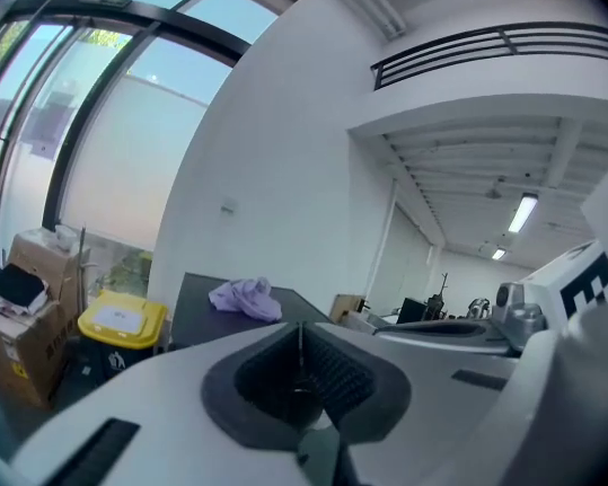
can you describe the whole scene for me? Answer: it's a bright, white-walled room with tall dark-framed windows on the left and a railing up high on the right. a crumpled purple cloth sits on a dark tabletop, with a yellow-lidded bin and some cardboard boxes off to the left. parts of a gripper fill the bottom of the view, and ceiling lights are on in the area further back.
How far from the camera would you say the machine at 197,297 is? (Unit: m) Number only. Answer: 0.51
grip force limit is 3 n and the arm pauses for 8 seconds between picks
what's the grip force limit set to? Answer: the grip force limit is 3 n.
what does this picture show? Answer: a wide-angle view past a white and black gripper toward a dark table with a purple cloth on it, in a tall white room with big windows.
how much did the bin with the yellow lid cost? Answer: can't tell from a photo.
